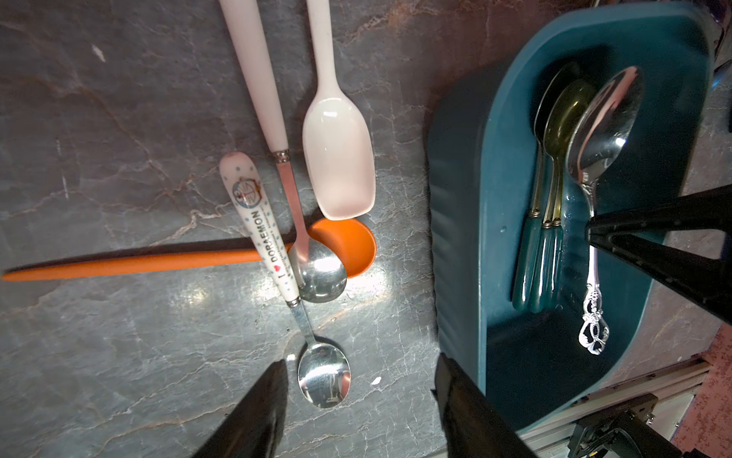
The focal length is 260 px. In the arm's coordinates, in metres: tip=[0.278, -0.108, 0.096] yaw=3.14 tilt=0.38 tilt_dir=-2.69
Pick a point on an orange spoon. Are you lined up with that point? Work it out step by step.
Orange spoon: pixel (347, 236)
Going straight down, the gripper lands at: (324, 281)
Offset right in the picture: about 0.015 m
Offset up in the picture: about 0.026 m
Picture right, in the arm's axes = (cos(yaw), sin(yaw)) = (cos(3.14), sin(3.14)) = (-1.000, 0.002)
Picture up, in the arm's axes = (-sin(yaw), cos(yaw)) = (-0.002, -1.000)
Move = offset right * picture right + offset up * picture up = 0.015 * (-1.000, 0.002) + 0.026 * (-0.002, -1.000) = (-0.015, -0.026) m
Target = tip + move = (0.278, -0.108) + (-0.015, -0.026) = (0.263, -0.134) m
Length of the move = sqrt((-0.015)^2 + (-0.026)^2) = 0.030 m
Lined up (within 0.02 m)? 0.030 >= 0.02, so no
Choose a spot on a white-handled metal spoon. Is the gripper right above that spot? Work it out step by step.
White-handled metal spoon: pixel (324, 369)
Going straight down, the gripper lands at: (324, 281)
Offset right in the picture: about -0.003 m
Offset up in the picture: about -0.067 m
Picture right, in the arm's axes = (cos(yaw), sin(yaw)) = (cos(3.14), sin(3.14)) = (-1.000, 0.002)
Picture up, in the arm's axes = (-sin(yaw), cos(yaw)) = (-0.002, -1.000)
Move = offset right * picture right + offset up * picture up = -0.003 * (-1.000, 0.002) + (-0.067) * (-0.002, -1.000) = (0.003, 0.067) m
Target = tip + move = (0.278, -0.108) + (0.003, 0.067) = (0.281, -0.041) m
Length of the move = sqrt(0.003^2 + 0.067^2) = 0.067 m
Lined up (within 0.02 m)? 0.067 >= 0.02, so no
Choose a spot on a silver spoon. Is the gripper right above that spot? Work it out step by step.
Silver spoon: pixel (608, 118)
Going straight down, the gripper lands at: (324, 281)
Offset right in the picture: about 0.164 m
Offset up in the picture: about 0.087 m
Picture right, in the arm's axes = (cos(yaw), sin(yaw)) = (cos(3.14), sin(3.14)) = (-1.000, 0.002)
Picture up, in the arm's axes = (-sin(yaw), cos(yaw)) = (-0.002, -1.000)
Move = offset right * picture right + offset up * picture up = 0.164 * (-1.000, 0.002) + 0.087 * (-0.002, -1.000) = (-0.164, -0.087) m
Target = tip + move = (0.278, -0.108) + (-0.164, -0.087) = (0.114, -0.195) m
Length of the move = sqrt((-0.164)^2 + (-0.087)^2) = 0.186 m
Lined up (within 0.02 m)? 0.186 >= 0.02, so no
